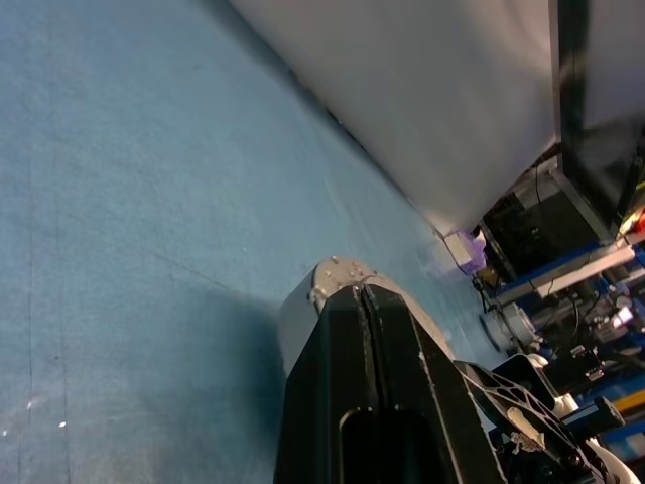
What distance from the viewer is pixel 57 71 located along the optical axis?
0.572 ft

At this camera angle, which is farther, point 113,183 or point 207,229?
point 207,229

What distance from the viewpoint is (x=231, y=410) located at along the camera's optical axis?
0.521 ft

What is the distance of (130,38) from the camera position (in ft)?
0.775

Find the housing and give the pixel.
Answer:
[303, 308]

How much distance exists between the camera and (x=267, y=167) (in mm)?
312

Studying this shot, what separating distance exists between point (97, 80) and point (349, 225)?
0.873 ft

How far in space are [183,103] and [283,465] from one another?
0.796 feet

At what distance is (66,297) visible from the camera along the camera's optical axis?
0.423 ft

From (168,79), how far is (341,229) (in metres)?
0.199

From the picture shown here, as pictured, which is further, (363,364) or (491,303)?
(491,303)

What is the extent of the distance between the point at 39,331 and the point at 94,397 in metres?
0.026

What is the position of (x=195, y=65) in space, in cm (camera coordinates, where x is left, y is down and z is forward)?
(9.3, -13.2, 29.2)

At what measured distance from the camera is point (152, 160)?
19.8 cm

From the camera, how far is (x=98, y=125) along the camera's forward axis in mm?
178

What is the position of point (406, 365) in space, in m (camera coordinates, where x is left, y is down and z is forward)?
(-0.015, 0.021, 0.068)

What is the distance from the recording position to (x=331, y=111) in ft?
2.015

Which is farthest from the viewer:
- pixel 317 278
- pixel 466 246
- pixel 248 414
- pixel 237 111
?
pixel 466 246
